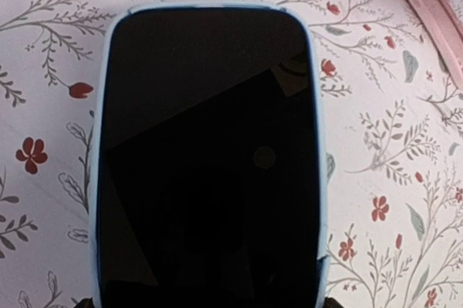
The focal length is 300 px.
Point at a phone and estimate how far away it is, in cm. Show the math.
Position in the image: (207, 213)
Edge pixels: (93, 192), (323, 192)
Apparent size = 323 − 93 = 230 px
Actual size ≈ 7.3 cm
Distance from the camera = focal length × actual size / apparent size = 300 × 7.3 / 230 = 9.5 cm
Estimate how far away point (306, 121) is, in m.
0.09
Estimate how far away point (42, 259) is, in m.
0.12
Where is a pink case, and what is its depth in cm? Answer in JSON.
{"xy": [431, 6], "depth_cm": 21.3}
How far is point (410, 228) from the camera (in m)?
0.17
